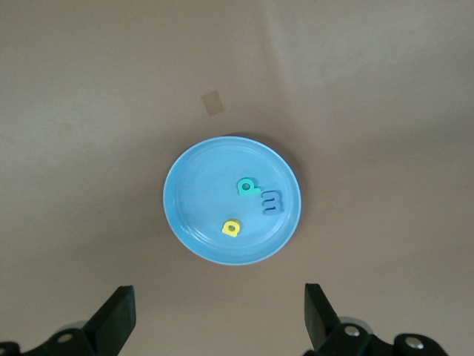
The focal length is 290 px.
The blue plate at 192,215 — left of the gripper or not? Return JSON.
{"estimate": true}

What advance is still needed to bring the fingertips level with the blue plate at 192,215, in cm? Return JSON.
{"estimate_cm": 27.4}

